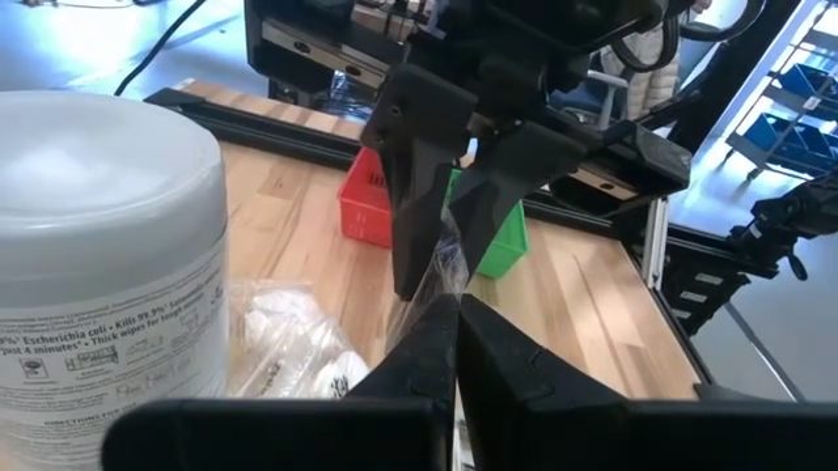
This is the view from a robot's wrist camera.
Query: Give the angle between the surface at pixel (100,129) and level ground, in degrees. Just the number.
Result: 0
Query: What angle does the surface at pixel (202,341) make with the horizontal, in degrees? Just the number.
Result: 89
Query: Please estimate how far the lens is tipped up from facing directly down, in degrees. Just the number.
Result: 55
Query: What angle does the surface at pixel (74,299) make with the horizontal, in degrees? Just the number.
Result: 87
